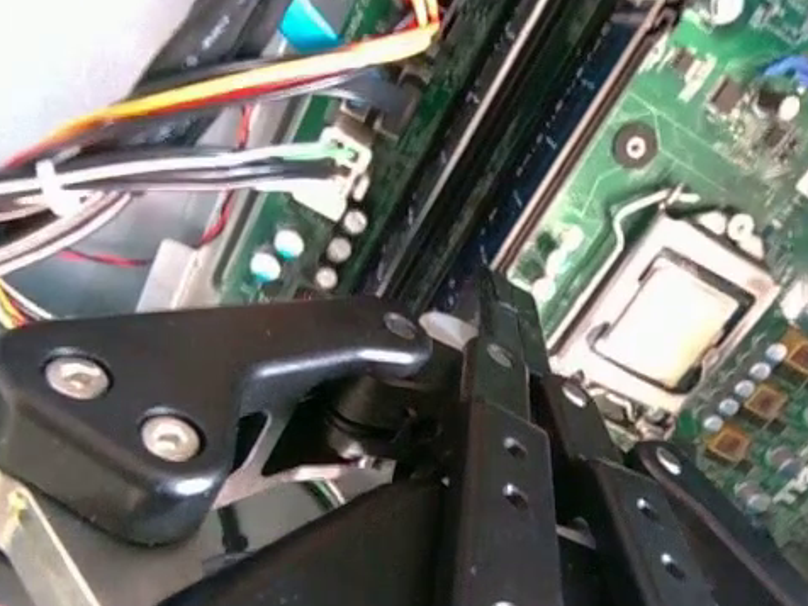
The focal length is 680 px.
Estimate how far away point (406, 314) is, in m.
0.119
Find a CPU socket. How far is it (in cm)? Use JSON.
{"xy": [681, 296], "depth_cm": 19.6}
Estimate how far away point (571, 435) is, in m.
0.113
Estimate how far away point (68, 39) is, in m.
0.178
